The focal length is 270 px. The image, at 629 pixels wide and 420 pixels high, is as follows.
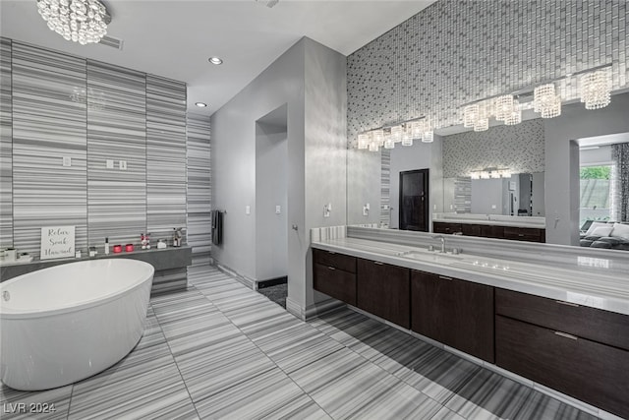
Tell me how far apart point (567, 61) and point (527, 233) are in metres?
1.19

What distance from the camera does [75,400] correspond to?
1813 mm

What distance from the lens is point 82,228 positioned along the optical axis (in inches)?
131

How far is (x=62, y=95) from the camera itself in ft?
10.5

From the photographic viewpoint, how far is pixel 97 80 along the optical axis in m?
3.41

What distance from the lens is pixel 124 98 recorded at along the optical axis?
3592mm

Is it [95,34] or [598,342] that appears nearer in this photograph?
[598,342]

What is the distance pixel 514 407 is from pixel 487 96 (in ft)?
7.26

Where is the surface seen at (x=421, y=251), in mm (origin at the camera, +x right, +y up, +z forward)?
(989, -383, 2516)

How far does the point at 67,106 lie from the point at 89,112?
21cm

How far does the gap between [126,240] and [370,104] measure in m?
3.58

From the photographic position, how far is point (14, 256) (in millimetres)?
2854

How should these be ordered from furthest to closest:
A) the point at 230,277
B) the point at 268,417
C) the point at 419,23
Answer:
the point at 230,277
the point at 419,23
the point at 268,417

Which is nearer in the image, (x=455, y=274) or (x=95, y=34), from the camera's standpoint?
(x=455, y=274)

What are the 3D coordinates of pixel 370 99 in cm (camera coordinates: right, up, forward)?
(64, 127, 314)

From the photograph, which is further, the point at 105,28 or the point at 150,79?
the point at 150,79

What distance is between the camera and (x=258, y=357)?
7.54 ft

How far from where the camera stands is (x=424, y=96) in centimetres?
263

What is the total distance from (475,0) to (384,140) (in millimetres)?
1340

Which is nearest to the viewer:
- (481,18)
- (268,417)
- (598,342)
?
(598,342)

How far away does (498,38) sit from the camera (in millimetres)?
2105

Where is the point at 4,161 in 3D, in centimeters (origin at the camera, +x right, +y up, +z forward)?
(-331, 51, 290)

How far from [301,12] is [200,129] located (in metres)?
3.62
